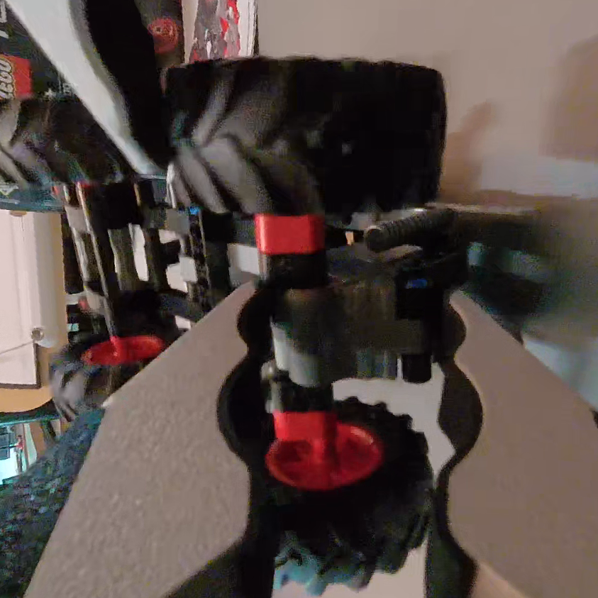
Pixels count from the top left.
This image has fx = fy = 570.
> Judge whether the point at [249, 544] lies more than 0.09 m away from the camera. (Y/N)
N
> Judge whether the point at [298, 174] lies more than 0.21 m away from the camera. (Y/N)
N
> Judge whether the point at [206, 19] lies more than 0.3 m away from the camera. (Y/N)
Y
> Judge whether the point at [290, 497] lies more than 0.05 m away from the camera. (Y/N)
Y
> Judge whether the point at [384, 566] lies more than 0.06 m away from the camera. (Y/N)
Y
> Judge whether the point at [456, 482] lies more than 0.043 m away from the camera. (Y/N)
Y
